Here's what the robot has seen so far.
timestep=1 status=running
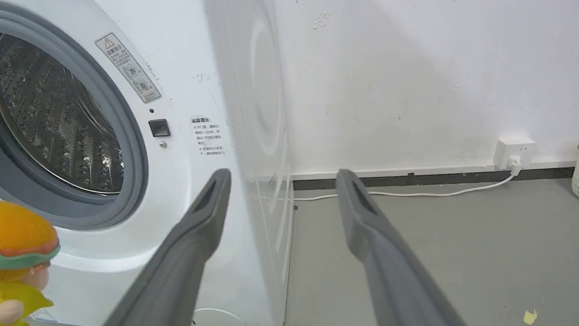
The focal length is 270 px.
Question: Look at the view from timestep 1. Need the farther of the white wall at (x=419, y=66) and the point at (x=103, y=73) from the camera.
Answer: The farther one is the white wall at (x=419, y=66).

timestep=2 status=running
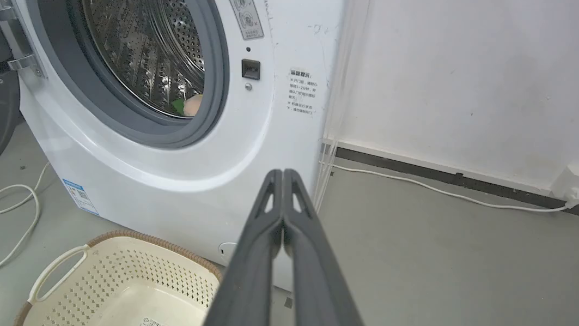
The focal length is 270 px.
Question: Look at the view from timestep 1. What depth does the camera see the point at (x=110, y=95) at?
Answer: Maybe 0.301 m.

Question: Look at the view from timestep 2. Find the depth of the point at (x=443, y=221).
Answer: Estimated at 0.781 m.

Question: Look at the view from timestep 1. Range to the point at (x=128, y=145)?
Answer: Depth: 0.332 m.

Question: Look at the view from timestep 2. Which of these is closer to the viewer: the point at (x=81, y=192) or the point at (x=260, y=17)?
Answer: The point at (x=260, y=17), by the look of it.

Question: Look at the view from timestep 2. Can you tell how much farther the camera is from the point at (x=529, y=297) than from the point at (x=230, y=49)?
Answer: Estimated 0.313 m.

